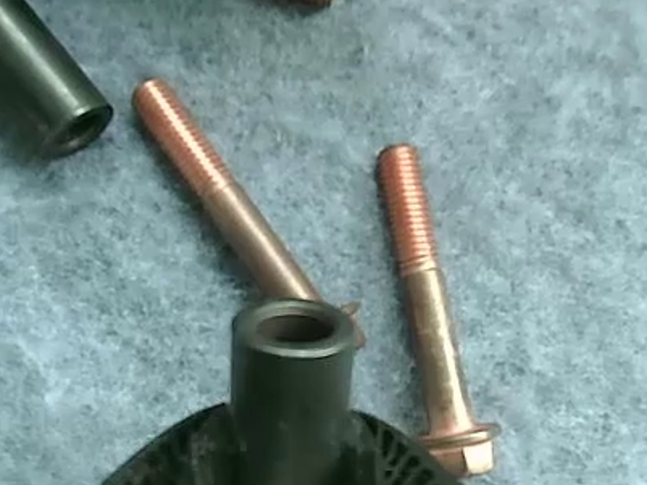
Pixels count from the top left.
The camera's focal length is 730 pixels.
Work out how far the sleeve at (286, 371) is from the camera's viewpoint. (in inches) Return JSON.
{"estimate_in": 3.9}
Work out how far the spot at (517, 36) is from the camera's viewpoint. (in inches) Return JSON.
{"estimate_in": 7.0}
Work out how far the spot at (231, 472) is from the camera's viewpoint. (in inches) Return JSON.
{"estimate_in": 4.3}
